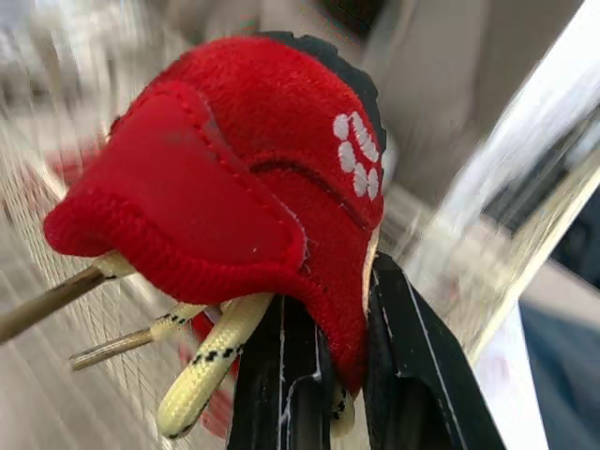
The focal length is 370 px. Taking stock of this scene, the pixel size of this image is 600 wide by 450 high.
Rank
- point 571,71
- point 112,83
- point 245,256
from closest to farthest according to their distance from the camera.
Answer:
point 245,256
point 571,71
point 112,83

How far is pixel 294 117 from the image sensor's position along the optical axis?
6.9 cm

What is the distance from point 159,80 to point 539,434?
0.348 meters

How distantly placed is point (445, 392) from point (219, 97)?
6.3 centimetres

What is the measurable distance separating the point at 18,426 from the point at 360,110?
0.831 ft

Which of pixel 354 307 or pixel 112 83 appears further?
pixel 112 83

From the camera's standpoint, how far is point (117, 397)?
229 mm

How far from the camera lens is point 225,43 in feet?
0.229

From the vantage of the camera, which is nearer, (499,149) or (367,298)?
(367,298)

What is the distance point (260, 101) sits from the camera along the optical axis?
0.217 feet

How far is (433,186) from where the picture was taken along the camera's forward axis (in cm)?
11.7

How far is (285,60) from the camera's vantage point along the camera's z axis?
0.070 metres

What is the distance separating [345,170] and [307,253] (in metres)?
0.020

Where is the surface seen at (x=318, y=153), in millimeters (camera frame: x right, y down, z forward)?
(4, -14, 71)

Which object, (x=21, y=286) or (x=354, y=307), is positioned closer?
(x=354, y=307)

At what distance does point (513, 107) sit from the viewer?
10.8cm

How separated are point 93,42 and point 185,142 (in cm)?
17.1

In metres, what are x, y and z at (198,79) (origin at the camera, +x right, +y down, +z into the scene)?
(-0.018, -0.027, 0.067)

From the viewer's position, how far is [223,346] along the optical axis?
63 millimetres

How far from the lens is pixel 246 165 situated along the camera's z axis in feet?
0.211

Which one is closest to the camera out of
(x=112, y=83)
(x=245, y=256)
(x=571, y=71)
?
(x=245, y=256)

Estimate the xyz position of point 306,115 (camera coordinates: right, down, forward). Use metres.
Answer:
(0.001, -0.021, 0.070)
